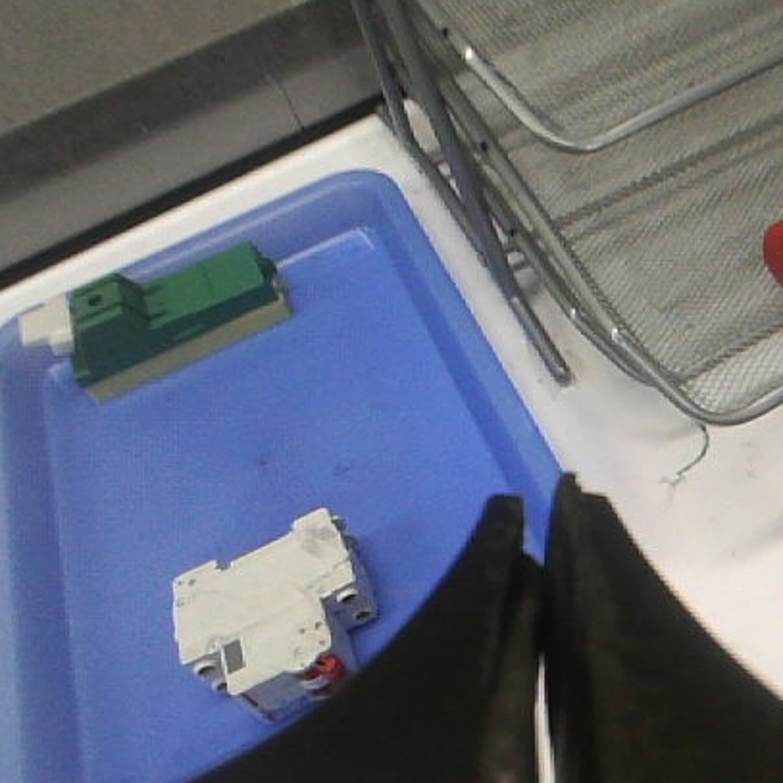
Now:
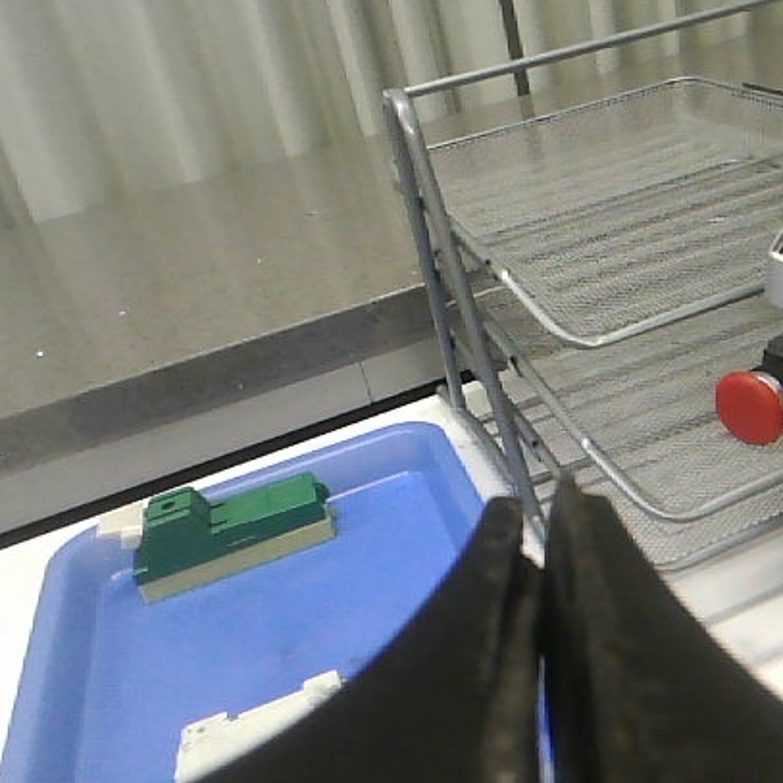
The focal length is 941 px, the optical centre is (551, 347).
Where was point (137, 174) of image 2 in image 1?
out of view
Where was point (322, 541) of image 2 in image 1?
[277, 323]
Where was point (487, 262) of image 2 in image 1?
[444, 31]
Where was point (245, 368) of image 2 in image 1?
[143, 107]
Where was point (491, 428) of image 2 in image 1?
[444, 169]
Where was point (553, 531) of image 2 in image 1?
on the gripper
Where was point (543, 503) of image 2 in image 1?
[519, 268]
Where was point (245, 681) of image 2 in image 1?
[225, 498]
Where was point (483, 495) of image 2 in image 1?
[450, 257]
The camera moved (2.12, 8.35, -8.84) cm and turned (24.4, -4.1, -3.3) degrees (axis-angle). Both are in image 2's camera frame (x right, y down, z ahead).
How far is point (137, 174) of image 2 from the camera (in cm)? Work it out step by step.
Match in image 1: out of view, so can't triangulate
Depth: about 123.9 cm
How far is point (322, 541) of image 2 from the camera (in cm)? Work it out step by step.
Match in image 1: (277, 323)
Lens distortion: small
With the camera's turn undone = (277, 323) rotated by (-24.4, 4.1, 3.3) degrees = (320, 726)
Disparity in y = 726 - 541 = 185 px
Pixels from centre = 726 - 347 = 379 px
Depth = (focal length * move down - pixels from centre * move ahead) / disparity = (941 * 8.35 - 379 * (-8.84)) / 185 = (7857.35 - (-3350.36)) / 185 = 11207.71 / 185 = 60.6 cm
